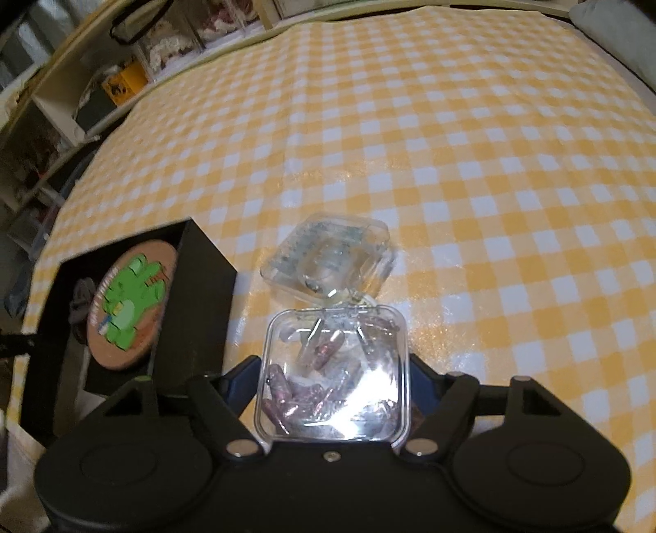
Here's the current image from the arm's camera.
the depth at point (265, 97)? In inches, please.
Answer: Approximately 13.7 in
Kindly provide the distance between point (362, 279) and point (541, 84). In inches, please.
Answer: Approximately 13.1 in
Tell me how far into the scene the box located at (197, 295) sits, measured from the camera. In inches, please. Don't guess: give "null" if it isn't shown.
Answer: Approximately 7.2 in
